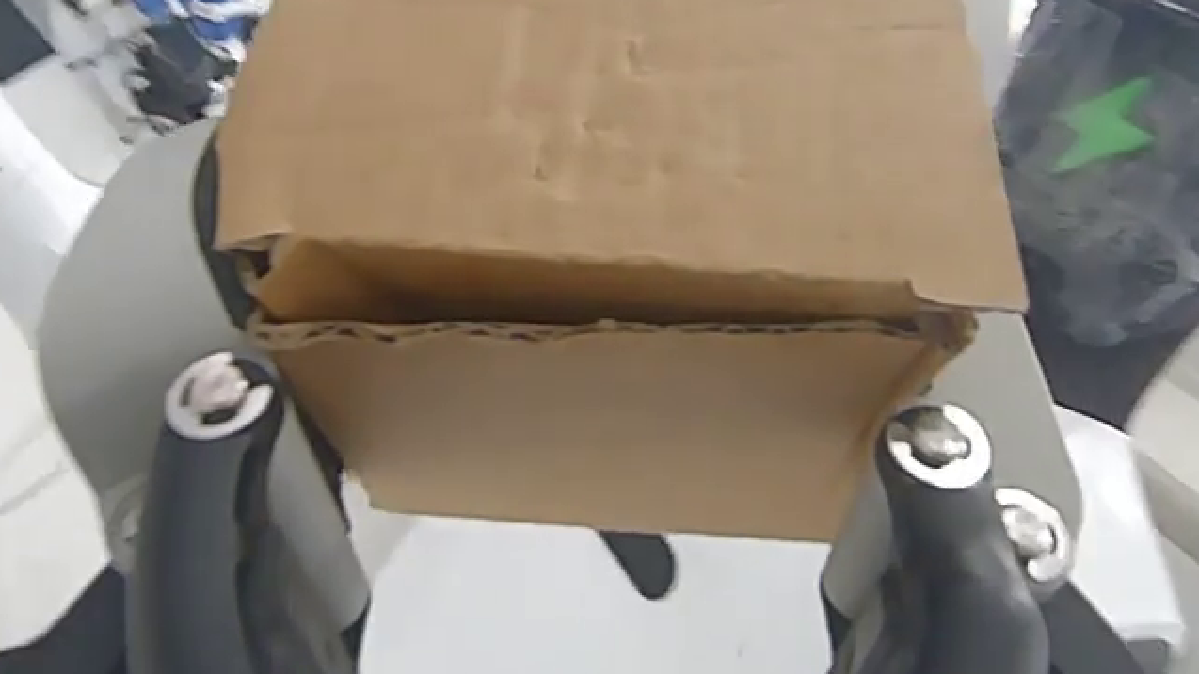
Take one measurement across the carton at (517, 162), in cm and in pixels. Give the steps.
Real span ≈ 7.6 cm
Endpoints: (216, 146), (1002, 189)
Span in the image = √((1002 − 216)² + (189 − 146)²) = 787 px
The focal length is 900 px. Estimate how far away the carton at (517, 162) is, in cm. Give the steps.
Depth = focal length × real span ÷ span in the image = 900 × 7.6 ÷ 787 = 8.7 cm
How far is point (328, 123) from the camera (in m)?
0.09
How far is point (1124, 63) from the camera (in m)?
0.40
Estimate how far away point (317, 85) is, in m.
0.09
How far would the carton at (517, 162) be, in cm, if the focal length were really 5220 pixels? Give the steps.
Depth = focal length × real span ÷ span in the image = 5220 × 7.6 ÷ 787 = 50.4 cm
